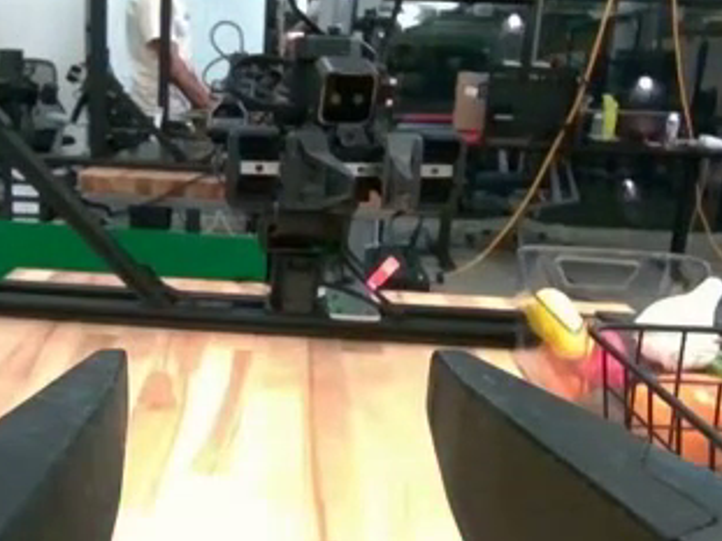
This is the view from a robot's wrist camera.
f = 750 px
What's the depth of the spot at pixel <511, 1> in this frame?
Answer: 4.54 meters
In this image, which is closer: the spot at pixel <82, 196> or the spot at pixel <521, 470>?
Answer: The spot at pixel <521, 470>
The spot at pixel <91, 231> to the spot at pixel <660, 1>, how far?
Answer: 4.73 meters
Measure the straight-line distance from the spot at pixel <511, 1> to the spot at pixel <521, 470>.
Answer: 4.80 meters
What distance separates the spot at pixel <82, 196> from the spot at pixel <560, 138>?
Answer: 3.01 meters
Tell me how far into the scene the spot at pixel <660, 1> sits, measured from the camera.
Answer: 4.74 meters
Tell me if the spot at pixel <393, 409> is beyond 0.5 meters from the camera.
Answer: Yes
